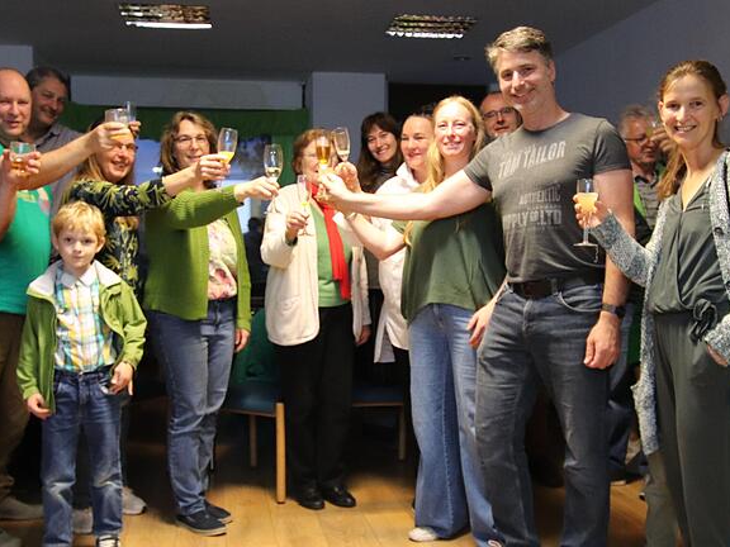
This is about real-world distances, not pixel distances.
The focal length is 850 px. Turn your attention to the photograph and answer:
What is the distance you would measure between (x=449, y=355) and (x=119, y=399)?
1.15 m

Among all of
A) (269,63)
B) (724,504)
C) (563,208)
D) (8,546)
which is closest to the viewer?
(724,504)

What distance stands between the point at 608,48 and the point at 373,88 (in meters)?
2.87

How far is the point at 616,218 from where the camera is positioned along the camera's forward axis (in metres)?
2.30

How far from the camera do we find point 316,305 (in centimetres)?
348

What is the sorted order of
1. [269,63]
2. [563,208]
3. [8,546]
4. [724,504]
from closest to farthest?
[724,504] < [563,208] < [8,546] < [269,63]

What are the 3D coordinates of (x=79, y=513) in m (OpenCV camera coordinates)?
(-1.09, 0.92, 3.24)

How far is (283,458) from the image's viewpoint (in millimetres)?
3655

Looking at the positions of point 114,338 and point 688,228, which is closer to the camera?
point 688,228

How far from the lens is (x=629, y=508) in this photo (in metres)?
3.58

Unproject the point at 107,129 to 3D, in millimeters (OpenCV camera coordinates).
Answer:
(-798, -445, 2628)

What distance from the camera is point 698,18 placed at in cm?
547

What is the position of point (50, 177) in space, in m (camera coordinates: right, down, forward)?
(-1.05, -0.32, 2.82)

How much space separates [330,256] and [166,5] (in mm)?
3546

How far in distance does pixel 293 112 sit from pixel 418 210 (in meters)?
6.67

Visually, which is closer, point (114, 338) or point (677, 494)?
point (677, 494)

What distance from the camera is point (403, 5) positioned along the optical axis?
6.08 meters

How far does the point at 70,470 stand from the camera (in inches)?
110

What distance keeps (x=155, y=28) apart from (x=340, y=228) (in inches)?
160

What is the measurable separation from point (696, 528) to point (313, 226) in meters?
1.99

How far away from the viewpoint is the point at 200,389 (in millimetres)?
3182

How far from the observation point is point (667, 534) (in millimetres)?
2585

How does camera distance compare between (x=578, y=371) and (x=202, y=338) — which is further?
(x=202, y=338)
